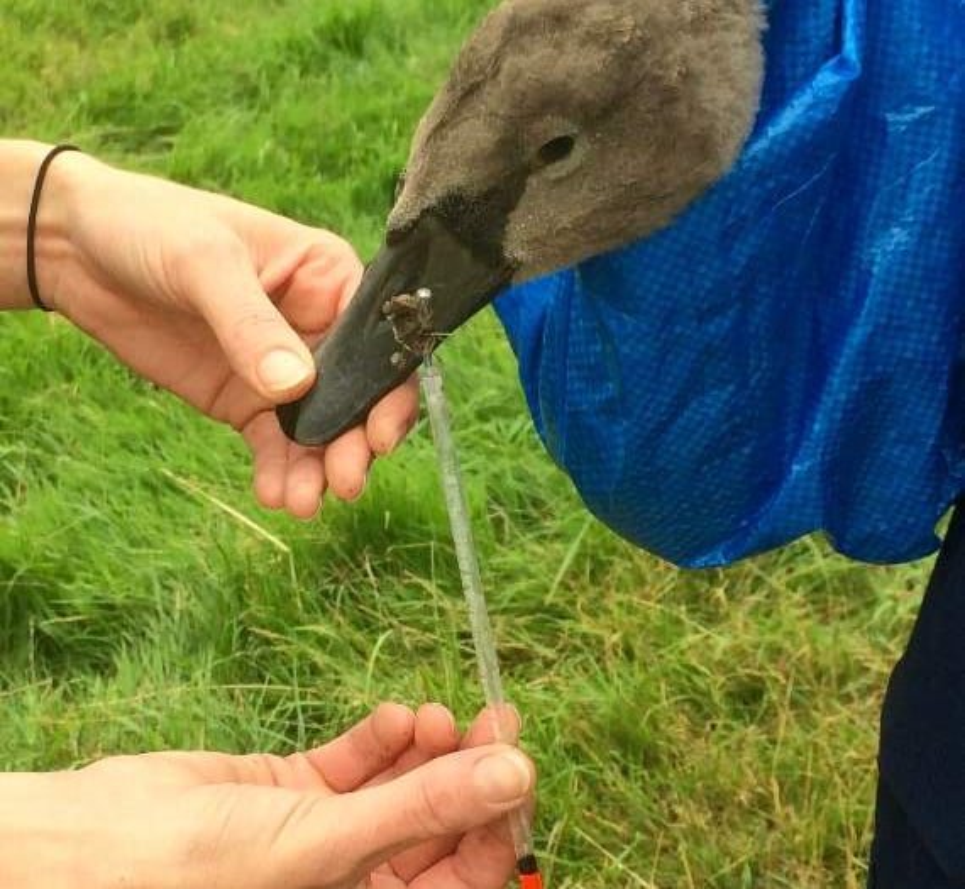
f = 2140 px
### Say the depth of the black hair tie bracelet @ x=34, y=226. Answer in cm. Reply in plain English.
The black hair tie bracelet @ x=34, y=226 lies at roughly 70 cm from the camera.

